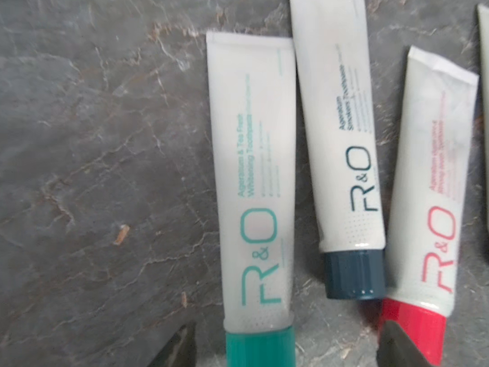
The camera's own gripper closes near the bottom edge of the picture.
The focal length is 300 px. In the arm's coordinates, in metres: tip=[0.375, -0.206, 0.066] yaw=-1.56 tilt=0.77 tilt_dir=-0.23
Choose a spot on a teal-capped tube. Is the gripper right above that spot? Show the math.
Teal-capped tube: at (255, 194)
Where the gripper would land: (272, 335)
Offset right in the image ≈ -0.006 m
Offset up in the image ≈ 0.052 m
Image right, in the arm's axes = (cos(yaw), sin(yaw)) = (cos(-1.56), sin(-1.56)) = (0.011, -1.000)
Image up, in the arm's axes = (-sin(yaw), cos(yaw)) = (1.000, 0.011)
Move = offset right × image right + offset up × image up = -0.006 × (0.011, -1.000) + 0.052 × (1.000, 0.011) = (0.052, 0.007) m
Target = tip + move = (0.375, -0.206) + (0.052, 0.007) = (0.427, -0.199) m
Distance to move = √(0.052² + 0.007²) = 0.052 m
Lined up (within 0.02 m)? 0.052 ≥ 0.02, so no
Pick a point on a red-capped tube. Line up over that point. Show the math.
Red-capped tube: at (428, 203)
Where the gripper would land: (272, 335)
Offset right in the image ≈ 0.078 m
Offset up in the image ≈ 0.051 m
Image right, in the arm's axes = (cos(yaw), sin(yaw)) = (cos(-1.56), sin(-1.56)) = (0.011, -1.000)
Image up, in the arm's axes = (-sin(yaw), cos(yaw)) = (1.000, 0.011)
Move = offset right × image right + offset up × image up = 0.078 × (0.011, -1.000) + 0.051 × (1.000, 0.011) = (0.052, -0.077) m
Target = tip + move = (0.375, -0.206) + (0.052, -0.077) = (0.427, -0.283) m
Distance to move = √(0.052² + (-0.077)²) = 0.093 m
Lined up before moving (within 0.02 m)? 0.093 ≥ 0.02, so no
